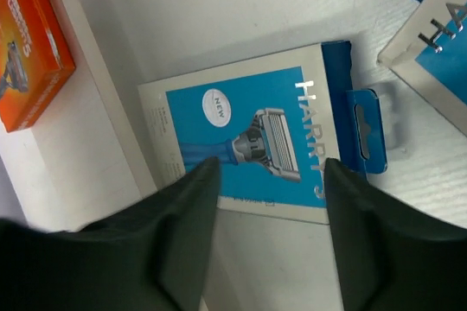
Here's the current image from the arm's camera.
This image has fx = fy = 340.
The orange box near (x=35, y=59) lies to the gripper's left.
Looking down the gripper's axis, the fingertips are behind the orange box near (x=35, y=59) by 14.3 cm.
